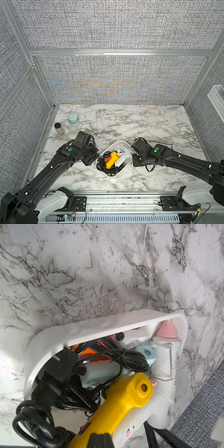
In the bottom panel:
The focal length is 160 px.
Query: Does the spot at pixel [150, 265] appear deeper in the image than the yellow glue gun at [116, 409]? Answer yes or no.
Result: yes
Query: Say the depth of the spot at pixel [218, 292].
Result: Roughly 41.5 centimeters.
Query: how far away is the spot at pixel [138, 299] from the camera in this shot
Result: I'd estimate 25.7 centimeters.
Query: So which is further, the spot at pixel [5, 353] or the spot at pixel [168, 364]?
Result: The spot at pixel [168, 364], I'd say.
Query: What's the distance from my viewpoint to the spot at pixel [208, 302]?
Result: Its depth is about 40.8 centimeters.
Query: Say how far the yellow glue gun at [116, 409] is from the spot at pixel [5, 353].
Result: approx 13.3 centimeters
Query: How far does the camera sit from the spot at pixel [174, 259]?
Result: 27.3 centimeters or so.
